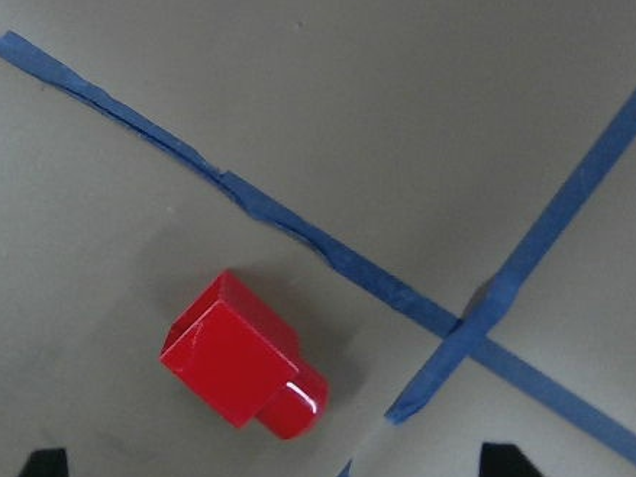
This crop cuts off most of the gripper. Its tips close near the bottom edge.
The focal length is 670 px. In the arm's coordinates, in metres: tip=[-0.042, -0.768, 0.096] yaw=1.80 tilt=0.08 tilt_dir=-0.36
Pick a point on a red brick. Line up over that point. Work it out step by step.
Red brick: at (244, 355)
Where the gripper would land: (266, 369)
Error right in the image ≈ -0.007 m
Error up in the image ≈ 0.005 m
Image right, in the arm's axes = (cos(yaw), sin(yaw)) = (cos(1.80), sin(1.80)) = (-0.227, 0.974)
Image up, in the arm's axes = (-sin(yaw), cos(yaw)) = (-0.974, -0.227)
Move = error right × image right + error up × image up = -0.007 × (-0.227, 0.974) + 0.005 × (-0.974, -0.227) = (-0.003, -0.008) m
Target = tip + move = (-0.042, -0.768) + (-0.003, -0.008) = (-0.045, -0.776) m
Distance to move = √((-0.003)² + (-0.008)²) = 0.009 m
Lined up already (within 0.02 m)? 0.009 < 0.02, so yes
